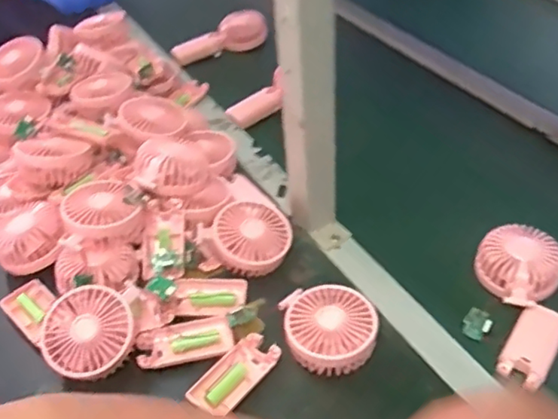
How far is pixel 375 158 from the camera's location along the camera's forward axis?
89.3 cm

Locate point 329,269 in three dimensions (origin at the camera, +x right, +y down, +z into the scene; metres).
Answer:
(0.058, 0.069, 0.675)

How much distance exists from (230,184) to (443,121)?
345mm

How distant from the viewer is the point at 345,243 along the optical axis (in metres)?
0.702

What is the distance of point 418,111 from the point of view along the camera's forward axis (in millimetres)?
867

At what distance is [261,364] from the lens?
0.575m

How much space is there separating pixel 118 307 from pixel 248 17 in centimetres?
72.5

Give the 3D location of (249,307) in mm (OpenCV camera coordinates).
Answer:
(-30, 102, 606)

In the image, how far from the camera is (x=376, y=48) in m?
0.817

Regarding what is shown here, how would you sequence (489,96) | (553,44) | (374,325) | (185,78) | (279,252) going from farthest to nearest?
(553,44) > (185,78) > (489,96) > (279,252) > (374,325)

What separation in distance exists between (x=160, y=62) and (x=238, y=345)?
1.670 ft

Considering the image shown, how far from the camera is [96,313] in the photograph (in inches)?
22.84

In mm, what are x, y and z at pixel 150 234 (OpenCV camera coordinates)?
(-147, 29, 671)

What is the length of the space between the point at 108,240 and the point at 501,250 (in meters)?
0.426

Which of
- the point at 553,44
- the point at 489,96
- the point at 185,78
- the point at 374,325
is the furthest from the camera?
the point at 553,44

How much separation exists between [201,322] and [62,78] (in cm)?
46.1

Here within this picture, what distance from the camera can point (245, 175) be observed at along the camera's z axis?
2.609ft

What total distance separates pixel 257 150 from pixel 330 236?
208 millimetres

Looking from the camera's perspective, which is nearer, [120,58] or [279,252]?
[279,252]

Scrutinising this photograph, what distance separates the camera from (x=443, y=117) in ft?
2.860

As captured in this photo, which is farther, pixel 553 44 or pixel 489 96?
pixel 553 44

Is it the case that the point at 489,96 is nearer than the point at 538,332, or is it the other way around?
the point at 538,332

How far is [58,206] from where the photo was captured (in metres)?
0.670
